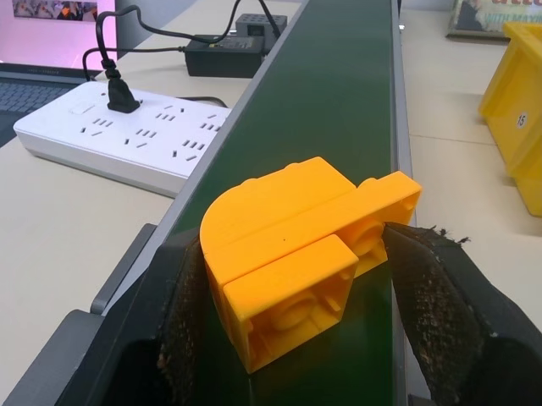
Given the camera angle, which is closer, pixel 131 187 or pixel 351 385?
pixel 351 385

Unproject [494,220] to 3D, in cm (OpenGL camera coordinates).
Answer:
(14.8, -1.1, -21.9)

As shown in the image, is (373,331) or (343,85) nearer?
(373,331)

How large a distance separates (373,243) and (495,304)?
4.8 centimetres

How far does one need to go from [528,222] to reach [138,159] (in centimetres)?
26.4

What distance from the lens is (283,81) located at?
0.699 feet

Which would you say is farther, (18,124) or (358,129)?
(18,124)

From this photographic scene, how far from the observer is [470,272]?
0.223 ft

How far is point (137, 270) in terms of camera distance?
114 millimetres

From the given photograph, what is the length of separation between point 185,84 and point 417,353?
0.362m

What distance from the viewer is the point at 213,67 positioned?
37.5 centimetres

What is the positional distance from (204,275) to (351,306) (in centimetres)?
4.6

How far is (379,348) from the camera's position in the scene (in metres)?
0.091

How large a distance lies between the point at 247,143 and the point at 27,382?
0.396ft

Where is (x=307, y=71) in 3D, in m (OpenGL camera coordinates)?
(0.025, 0.089, -0.223)

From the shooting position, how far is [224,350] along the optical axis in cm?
9.3

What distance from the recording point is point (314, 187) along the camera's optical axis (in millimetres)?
106

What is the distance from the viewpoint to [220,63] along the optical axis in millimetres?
371

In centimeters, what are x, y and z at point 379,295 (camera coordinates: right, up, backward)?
(3.4, -2.9, -10.5)

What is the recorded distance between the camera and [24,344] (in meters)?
0.163

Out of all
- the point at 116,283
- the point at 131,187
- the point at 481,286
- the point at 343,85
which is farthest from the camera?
the point at 131,187

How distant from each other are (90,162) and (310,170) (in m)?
0.203

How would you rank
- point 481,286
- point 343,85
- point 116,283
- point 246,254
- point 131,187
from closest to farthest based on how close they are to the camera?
point 481,286 < point 246,254 < point 116,283 < point 343,85 < point 131,187
